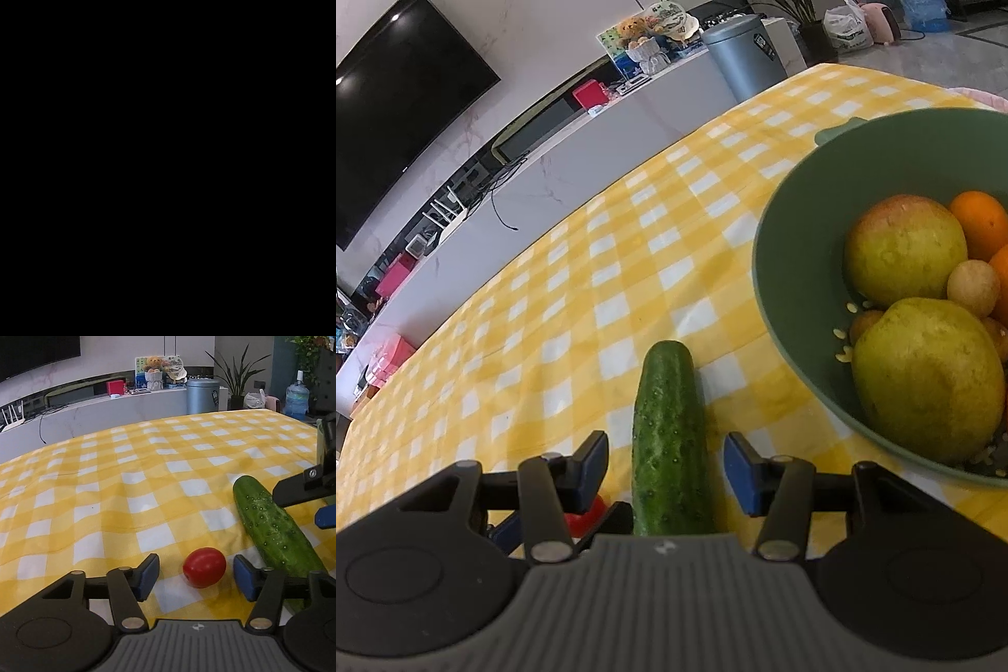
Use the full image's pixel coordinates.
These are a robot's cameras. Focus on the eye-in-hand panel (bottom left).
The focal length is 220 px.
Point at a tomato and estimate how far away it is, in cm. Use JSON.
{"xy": [204, 567], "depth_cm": 14.5}
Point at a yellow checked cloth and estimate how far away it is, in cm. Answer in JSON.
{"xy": [85, 500], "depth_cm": 22.6}
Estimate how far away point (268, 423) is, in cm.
47.8
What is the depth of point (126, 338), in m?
1.27
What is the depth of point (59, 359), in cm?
106.4
